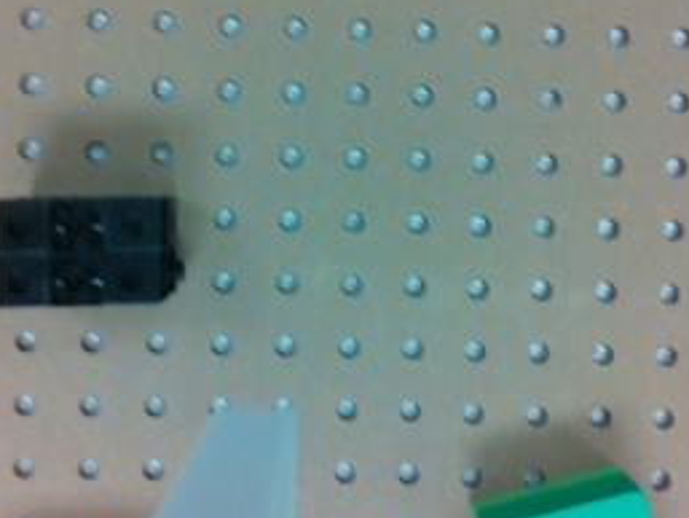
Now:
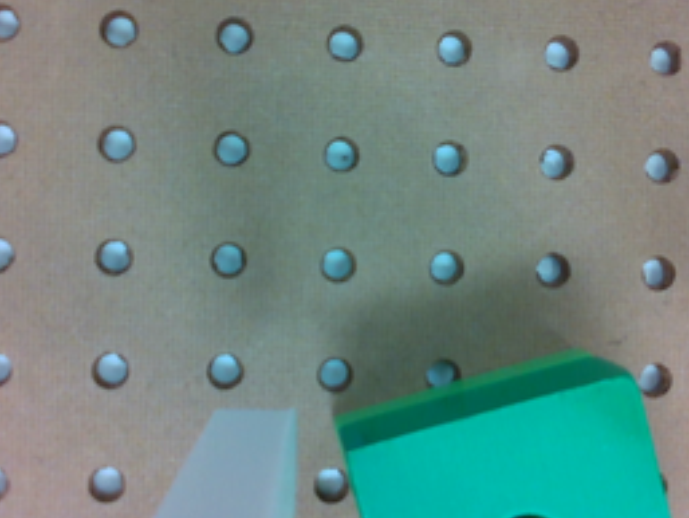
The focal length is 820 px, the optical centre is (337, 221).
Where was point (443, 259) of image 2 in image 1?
[535, 410]
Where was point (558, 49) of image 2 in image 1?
[604, 286]
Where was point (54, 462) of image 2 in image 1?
out of view
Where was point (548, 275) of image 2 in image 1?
[597, 418]
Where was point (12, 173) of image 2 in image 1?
[292, 364]
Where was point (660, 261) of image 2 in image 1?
[666, 411]
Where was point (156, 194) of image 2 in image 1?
[370, 375]
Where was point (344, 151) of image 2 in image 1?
[475, 347]
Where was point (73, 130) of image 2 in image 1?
[325, 340]
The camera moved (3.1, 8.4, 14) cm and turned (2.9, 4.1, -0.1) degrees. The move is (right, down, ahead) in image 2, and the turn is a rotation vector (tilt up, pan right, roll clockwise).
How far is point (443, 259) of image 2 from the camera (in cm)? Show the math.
Same point in image 1: (535, 410)
Lens distortion: small
Without the rotation = (535, 410) rotated by (-2.9, -4.1, 0.1) degrees = (476, 451)
Disparity in y = 451 - 259 = 192 px
Pixels from centre = 451 - 221 = 230 px
Depth = (focal length * move down - pixels from centre * move ahead) / disparity = (820 * 8.4 - 230 * 14) / 192 = (6888 - 3220) / 192 = 3668 / 192 = 19.1 cm
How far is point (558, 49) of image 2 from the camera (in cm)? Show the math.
Same point in image 1: (604, 286)
Lens distortion: small
Without the rotation = (604, 286) rotated by (-2.9, -4.1, 0.1) degrees = (542, 327)
Disparity in y = 327 - 49 = 278 px
Pixels from centre = 327 - 221 = 106 px
Depth = (focal length * move down - pixels from centre * move ahead) / disparity = (820 * 8.4 - 106 * 14) / 278 = (6888 - 1484) / 278 = 5404 / 278 = 19.4 cm
